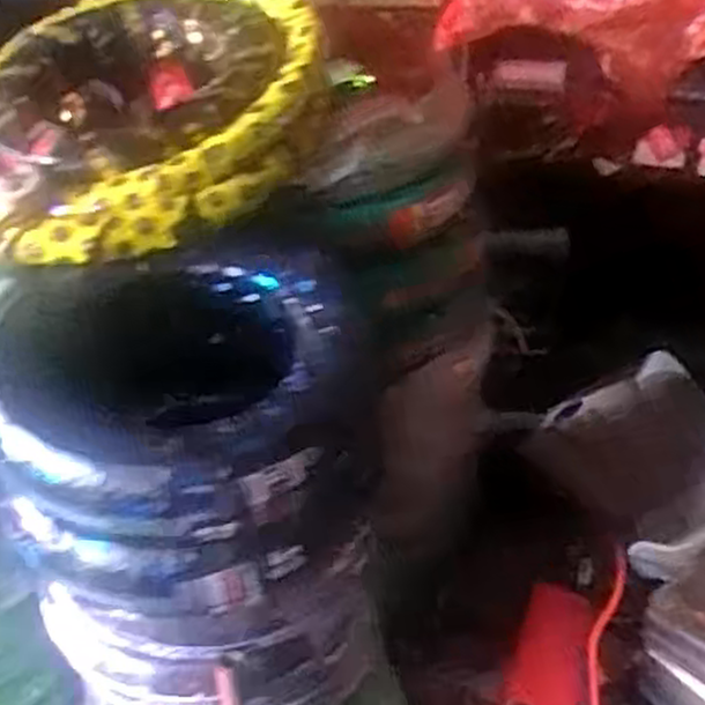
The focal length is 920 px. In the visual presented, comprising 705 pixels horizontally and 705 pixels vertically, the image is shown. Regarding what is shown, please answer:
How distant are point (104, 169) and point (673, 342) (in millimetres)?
1492

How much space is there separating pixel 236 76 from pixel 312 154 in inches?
7.98

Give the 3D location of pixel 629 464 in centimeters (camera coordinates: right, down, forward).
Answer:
(50.9, 20.6, 171.5)

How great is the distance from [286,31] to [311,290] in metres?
0.407

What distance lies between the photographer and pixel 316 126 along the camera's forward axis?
3.603 ft

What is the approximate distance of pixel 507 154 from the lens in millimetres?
1567

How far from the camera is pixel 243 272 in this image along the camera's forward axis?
102.2 centimetres

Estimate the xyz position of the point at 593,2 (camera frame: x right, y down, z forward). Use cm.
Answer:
(37.6, -54.6, 147.5)

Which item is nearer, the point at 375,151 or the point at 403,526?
the point at 375,151

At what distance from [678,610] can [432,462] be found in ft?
1.431

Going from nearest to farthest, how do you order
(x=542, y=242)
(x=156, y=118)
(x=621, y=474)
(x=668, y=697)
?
(x=156, y=118), (x=668, y=697), (x=621, y=474), (x=542, y=242)

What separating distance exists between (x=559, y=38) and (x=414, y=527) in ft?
2.773

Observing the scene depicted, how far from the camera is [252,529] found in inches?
31.61

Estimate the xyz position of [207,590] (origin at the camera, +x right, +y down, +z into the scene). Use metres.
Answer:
(-0.134, 0.219, 0.840)

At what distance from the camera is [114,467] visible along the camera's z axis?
0.762 m

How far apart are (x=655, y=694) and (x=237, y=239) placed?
98.9 centimetres

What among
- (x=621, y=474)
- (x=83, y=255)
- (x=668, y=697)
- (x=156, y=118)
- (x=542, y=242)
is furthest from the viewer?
(x=542, y=242)

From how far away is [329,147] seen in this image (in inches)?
43.91

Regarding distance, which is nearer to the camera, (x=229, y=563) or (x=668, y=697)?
(x=229, y=563)

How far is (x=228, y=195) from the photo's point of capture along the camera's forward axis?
1.008 meters

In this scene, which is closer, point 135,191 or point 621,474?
point 135,191

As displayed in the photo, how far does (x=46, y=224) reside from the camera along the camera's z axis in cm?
99.7

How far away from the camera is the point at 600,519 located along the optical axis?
1592mm
